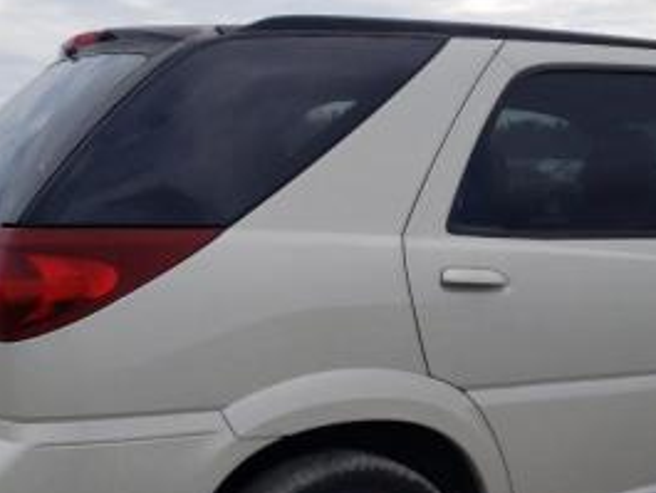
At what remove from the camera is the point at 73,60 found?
3797mm

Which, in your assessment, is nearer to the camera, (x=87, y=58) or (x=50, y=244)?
(x=50, y=244)

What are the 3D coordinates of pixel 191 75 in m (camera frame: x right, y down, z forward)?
(-0.33, -0.42, 3.35)

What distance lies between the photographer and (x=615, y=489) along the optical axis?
12.0 ft

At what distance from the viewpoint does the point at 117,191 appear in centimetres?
318

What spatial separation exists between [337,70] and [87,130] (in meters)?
0.68

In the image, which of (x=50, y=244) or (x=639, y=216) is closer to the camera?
(x=50, y=244)

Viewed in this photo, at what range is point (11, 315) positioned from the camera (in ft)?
10.1

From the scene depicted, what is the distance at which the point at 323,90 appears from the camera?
347 cm

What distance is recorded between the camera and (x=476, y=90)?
3.61 m

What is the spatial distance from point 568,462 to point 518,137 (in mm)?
916

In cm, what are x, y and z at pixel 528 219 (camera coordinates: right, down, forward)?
(55, -8, 357)

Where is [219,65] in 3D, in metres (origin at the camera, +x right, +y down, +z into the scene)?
(-0.27, -0.45, 3.38)

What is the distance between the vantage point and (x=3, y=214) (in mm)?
3219

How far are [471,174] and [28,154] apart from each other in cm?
112

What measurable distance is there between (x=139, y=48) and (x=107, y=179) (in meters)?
0.48

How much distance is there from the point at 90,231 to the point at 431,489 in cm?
107

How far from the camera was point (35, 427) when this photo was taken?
9.98ft

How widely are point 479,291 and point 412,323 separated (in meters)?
0.22

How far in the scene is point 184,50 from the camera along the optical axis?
11.1ft
